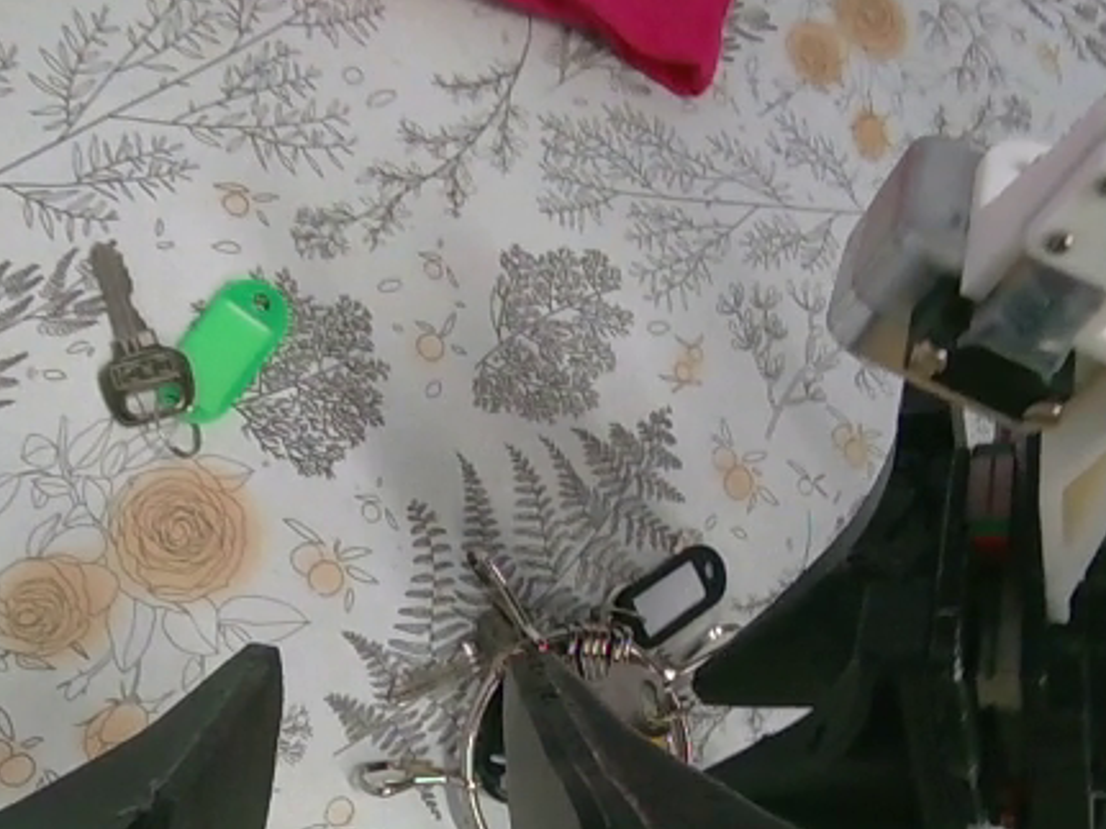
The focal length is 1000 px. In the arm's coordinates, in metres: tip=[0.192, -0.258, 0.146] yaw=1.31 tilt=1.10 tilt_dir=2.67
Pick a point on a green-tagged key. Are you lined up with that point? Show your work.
Green-tagged key: at (242, 324)
Spot straight below the gripper: (200, 699)
Offset right in the image ≈ 0.007 m
Offset up in the image ≈ 0.106 m
Image right, in the arm's axes = (cos(yaw), sin(yaw)) = (cos(1.31), sin(1.31)) = (0.258, 0.966)
Image up, in the arm's axes = (-sin(yaw), cos(yaw)) = (-0.966, 0.258)
Move = offset right × image right + offset up × image up = 0.007 × (0.258, 0.966) + 0.106 × (-0.966, 0.258) = (-0.101, 0.034) m
New position = tip + move = (0.192, -0.258) + (-0.101, 0.034) = (0.091, -0.224) m
Distance to move = √((-0.101)² + 0.034²) = 0.107 m
Lined up (within 0.02 m)? 0.107 ≥ 0.02, so no
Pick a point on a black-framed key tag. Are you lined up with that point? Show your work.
Black-framed key tag: at (681, 589)
Spot straight below the gripper: (200, 699)
Offset right in the image ≈ 0.156 m
Offset up in the image ≈ 0.039 m
Image right, in the arm's axes = (cos(yaw), sin(yaw)) = (cos(1.31), sin(1.31)) = (0.258, 0.966)
Image up, in the arm's axes = (-sin(yaw), cos(yaw)) = (-0.966, 0.258)
Move = offset right × image right + offset up × image up = 0.156 × (0.258, 0.966) + 0.039 × (-0.966, 0.258) = (0.003, 0.161) m
New position = tip + move = (0.192, -0.258) + (0.003, 0.161) = (0.195, -0.097) m
Distance to move = √(0.003² + 0.161²) = 0.161 m
Lined up (within 0.02 m)? 0.161 ≥ 0.02, so no
